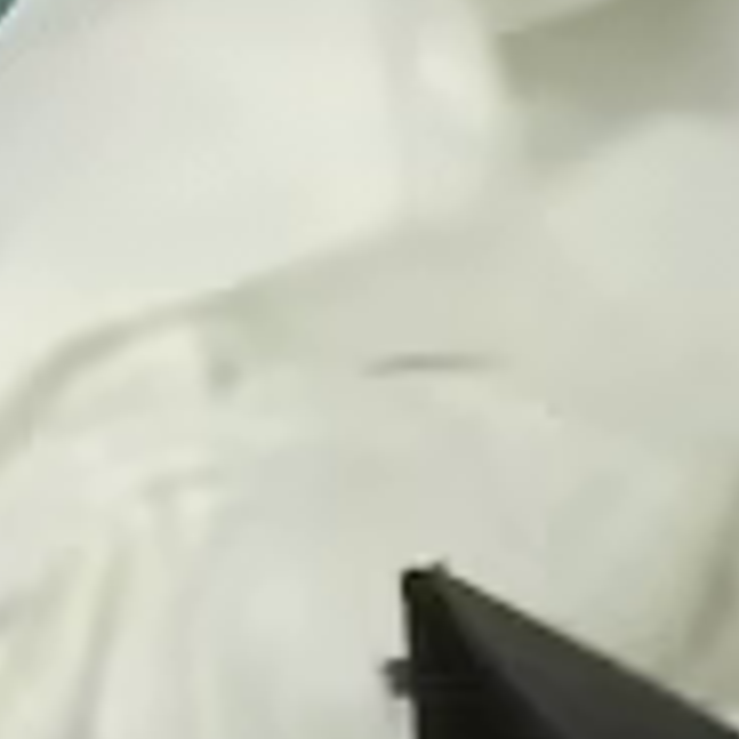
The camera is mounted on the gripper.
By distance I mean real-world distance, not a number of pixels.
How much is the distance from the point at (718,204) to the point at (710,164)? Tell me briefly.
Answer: Looks like 0.6 centimeters.
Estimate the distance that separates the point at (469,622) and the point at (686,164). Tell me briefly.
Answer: Best guess: 11.7 centimeters.
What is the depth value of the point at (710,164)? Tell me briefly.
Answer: Estimated at 28.1 centimeters.
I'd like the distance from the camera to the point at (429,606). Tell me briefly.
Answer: Looks like 19.3 centimeters.
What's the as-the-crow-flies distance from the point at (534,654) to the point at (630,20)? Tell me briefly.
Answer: 13.1 centimeters or so.
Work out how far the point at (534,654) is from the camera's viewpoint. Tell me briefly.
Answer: The depth is 17.6 centimeters.
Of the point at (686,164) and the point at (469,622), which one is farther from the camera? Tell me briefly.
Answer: My answer is the point at (686,164).
